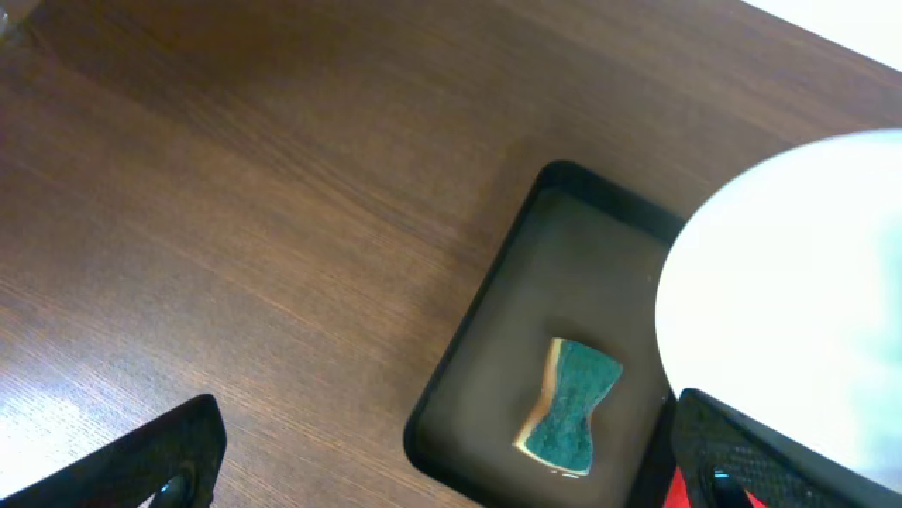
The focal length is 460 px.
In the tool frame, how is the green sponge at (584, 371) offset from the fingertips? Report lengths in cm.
right by 10.0 centimetres, down by 16.0 centimetres, forward by 20.3 centimetres

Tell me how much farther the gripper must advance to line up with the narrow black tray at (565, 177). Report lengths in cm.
~32.6 centimetres

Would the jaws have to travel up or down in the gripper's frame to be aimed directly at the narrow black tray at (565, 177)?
down

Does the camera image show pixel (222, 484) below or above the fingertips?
below

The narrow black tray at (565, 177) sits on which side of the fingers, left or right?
right

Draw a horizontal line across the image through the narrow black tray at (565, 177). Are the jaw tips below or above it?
below

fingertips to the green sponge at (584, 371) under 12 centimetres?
nope

